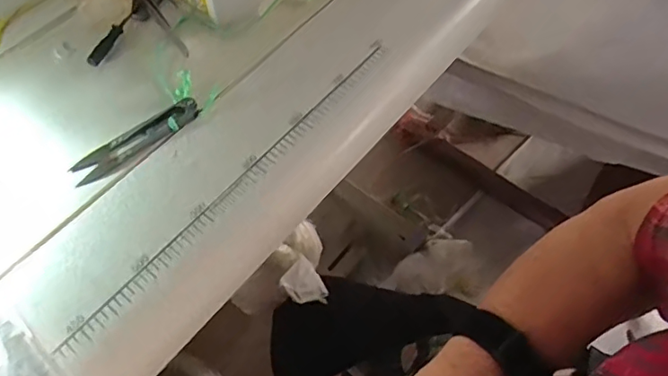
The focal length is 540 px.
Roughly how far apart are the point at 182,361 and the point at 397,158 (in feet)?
1.778

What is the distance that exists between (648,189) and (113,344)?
1.094ft

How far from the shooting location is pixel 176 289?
1.110ft

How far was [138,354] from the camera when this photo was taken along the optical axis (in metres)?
0.325

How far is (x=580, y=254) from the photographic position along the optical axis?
315 mm

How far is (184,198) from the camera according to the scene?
0.364m

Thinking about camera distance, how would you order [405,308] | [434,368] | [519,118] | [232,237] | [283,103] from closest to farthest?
[434,368] < [232,237] < [283,103] < [405,308] < [519,118]

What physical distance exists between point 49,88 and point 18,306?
17.9 cm

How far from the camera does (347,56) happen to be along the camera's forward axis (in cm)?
42.8

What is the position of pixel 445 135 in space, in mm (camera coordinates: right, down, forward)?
(227, -106, 1108)

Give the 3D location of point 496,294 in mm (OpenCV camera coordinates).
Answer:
(97, 64, 329)

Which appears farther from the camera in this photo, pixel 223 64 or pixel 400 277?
pixel 400 277

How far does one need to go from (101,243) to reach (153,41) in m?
0.178

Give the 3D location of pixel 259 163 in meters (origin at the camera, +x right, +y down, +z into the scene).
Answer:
(-0.052, -0.017, 0.377)

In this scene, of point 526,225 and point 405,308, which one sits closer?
point 405,308

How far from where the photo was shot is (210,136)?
38.8cm

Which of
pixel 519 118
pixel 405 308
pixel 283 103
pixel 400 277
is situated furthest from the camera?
pixel 400 277

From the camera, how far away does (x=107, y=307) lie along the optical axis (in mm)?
325

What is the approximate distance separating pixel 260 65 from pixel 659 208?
0.286 metres

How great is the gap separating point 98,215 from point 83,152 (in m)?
0.056

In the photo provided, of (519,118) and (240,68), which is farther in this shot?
(519,118)

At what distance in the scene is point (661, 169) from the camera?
56.8cm

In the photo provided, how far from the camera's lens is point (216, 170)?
0.376 m
